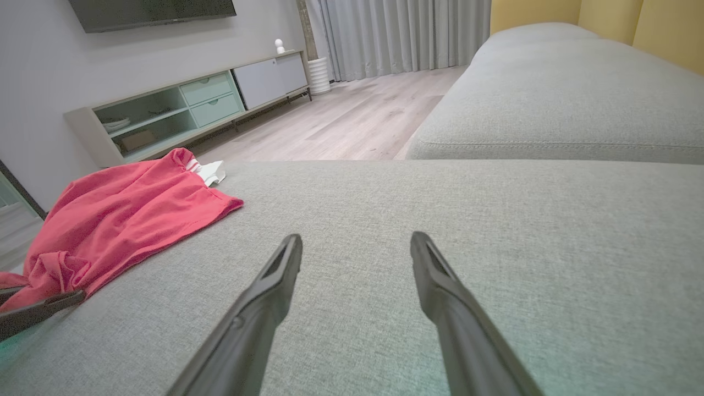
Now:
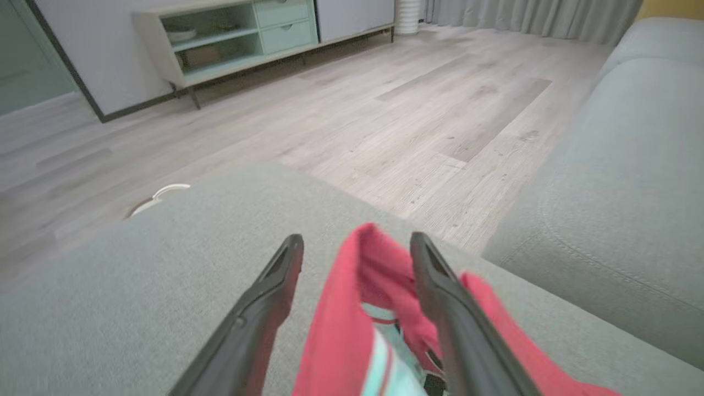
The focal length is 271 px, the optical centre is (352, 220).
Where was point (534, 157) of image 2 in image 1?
hidden
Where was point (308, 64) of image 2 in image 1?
[241, 131]
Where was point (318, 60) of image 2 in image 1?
[249, 126]
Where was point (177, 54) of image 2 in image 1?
[114, 140]
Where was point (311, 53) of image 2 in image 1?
[241, 121]
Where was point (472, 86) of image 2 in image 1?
[383, 113]
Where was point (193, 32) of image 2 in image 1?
[127, 120]
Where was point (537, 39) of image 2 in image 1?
[427, 72]
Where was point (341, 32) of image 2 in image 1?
[263, 99]
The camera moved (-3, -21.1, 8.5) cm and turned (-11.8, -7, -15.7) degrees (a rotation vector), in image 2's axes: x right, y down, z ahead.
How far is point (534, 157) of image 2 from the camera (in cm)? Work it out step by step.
Same point in image 1: hidden, so can't triangulate
Depth ≈ 106.1 cm
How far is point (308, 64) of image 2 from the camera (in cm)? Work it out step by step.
Same point in image 1: (241, 131)
Lens distortion: small
With the camera's turn undone = (241, 131) rotated by (11.8, 7, 15.7) degrees = (306, 44)
Disparity in y = 44 − 64 = -20 px
Pixels from centre = 44 − 220 = -176 px
Depth = (focal length × move down − pixels from centre × move ahead) / disparity = (271 × (-21.1) − (-176) × 8.5) / (-20) = (-5718.1 − (-1496)) / (-20) = -4222.1 / (-20) = 211.1 cm
